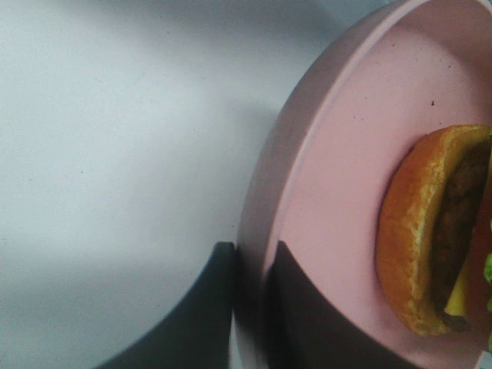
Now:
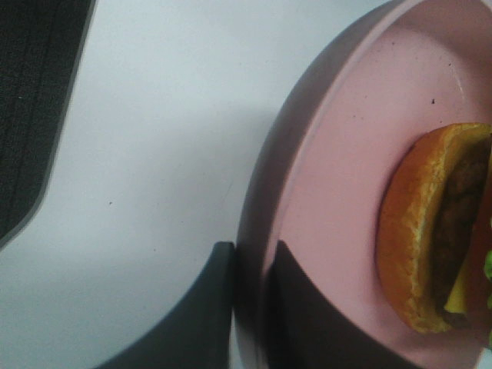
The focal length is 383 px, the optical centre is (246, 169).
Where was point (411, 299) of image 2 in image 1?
moved
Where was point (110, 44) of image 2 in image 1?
out of view
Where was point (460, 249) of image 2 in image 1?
moved
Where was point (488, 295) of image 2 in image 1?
moved
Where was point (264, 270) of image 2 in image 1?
on the gripper
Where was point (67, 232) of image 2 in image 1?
out of view
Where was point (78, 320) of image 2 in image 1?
out of view
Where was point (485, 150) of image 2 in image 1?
moved
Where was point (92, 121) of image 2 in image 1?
out of view
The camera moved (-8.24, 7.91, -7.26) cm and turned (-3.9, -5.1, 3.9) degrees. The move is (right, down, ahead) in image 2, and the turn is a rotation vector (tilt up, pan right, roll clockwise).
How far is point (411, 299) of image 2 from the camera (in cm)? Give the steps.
In image 1: it moved, so can't triangulate
Depth ≈ 15.4 cm
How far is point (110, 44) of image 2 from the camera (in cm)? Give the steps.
In image 1: out of view, so can't triangulate
Depth ≈ 22.6 cm
